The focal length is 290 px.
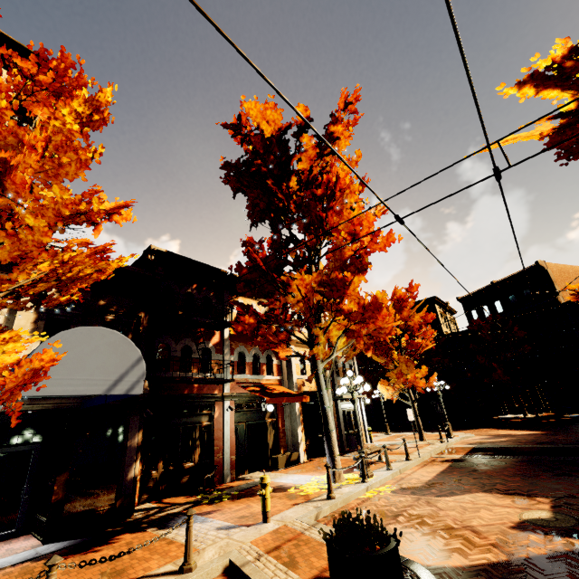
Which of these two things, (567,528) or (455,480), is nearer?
(567,528)

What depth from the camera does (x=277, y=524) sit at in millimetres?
6719

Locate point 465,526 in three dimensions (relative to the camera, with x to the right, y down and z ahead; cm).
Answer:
(368, 495, 605)

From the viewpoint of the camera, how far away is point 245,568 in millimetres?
4867

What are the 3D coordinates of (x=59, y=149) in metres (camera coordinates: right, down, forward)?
(-4.05, -2.46, 5.10)

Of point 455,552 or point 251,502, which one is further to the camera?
point 251,502

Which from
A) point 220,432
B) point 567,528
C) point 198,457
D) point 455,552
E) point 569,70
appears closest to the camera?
point 455,552

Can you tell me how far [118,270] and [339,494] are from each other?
990cm

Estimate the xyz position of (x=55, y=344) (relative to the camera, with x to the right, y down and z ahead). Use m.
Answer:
(-3.60, 0.84, 4.45)

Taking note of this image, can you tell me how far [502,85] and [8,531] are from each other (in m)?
16.8

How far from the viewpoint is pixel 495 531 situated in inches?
224

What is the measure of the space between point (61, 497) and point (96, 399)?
2.50m

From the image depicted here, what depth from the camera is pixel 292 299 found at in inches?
426

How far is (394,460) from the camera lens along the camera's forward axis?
41.7ft

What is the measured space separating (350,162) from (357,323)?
9.13 meters

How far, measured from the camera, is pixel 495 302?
34.4 m

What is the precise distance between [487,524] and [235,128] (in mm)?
16448

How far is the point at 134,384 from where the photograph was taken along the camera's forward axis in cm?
584

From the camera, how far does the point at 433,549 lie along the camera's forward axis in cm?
523

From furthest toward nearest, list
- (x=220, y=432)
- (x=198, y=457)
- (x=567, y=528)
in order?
(x=220, y=432) > (x=198, y=457) > (x=567, y=528)

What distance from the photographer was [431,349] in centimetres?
3259

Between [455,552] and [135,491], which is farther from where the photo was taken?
[135,491]

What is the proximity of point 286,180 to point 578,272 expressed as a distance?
3640cm
